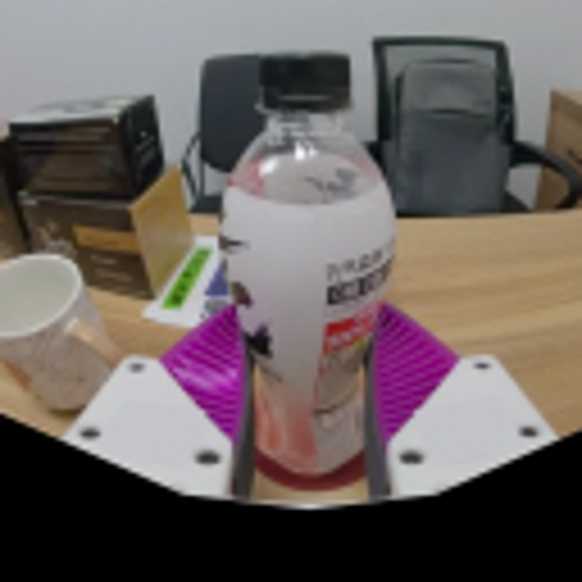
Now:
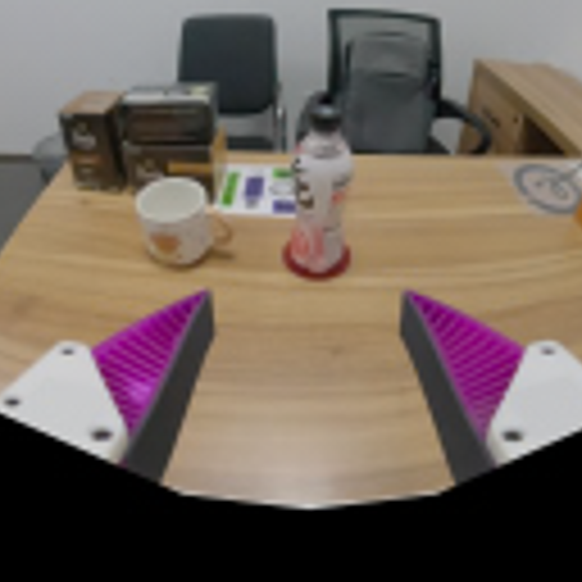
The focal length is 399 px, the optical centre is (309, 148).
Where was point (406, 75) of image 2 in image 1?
[472, 112]
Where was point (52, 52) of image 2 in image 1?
[68, 101]
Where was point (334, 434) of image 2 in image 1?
out of view
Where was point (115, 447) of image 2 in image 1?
on the gripper
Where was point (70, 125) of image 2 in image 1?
out of view
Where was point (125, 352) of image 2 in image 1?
on the gripper
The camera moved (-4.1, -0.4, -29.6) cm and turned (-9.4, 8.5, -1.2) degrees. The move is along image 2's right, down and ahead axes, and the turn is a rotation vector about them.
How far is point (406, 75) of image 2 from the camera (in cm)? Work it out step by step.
Same point in image 1: (472, 112)
Lens distortion: too large to triangulate
Estimated depth ≈ 129.5 cm
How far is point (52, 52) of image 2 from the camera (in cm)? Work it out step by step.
Same point in image 1: (68, 101)
Lens distortion: too large to triangulate
Estimated depth ≈ 166.5 cm
